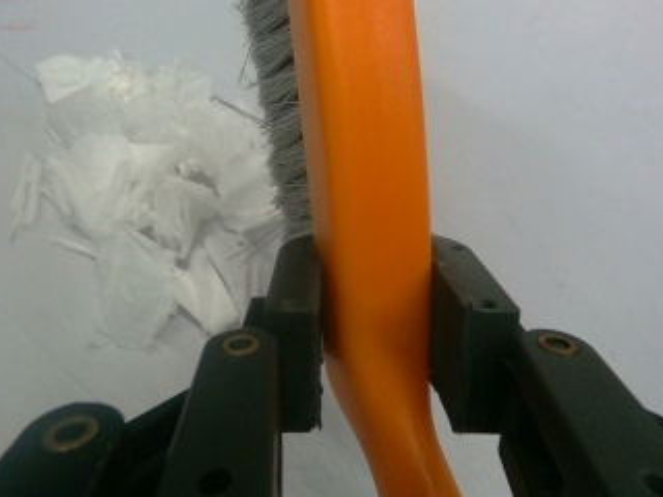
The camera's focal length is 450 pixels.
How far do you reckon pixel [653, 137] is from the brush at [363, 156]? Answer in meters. 0.227 meters
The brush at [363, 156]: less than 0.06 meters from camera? Nope
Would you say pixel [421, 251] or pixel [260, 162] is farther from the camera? Pixel [260, 162]
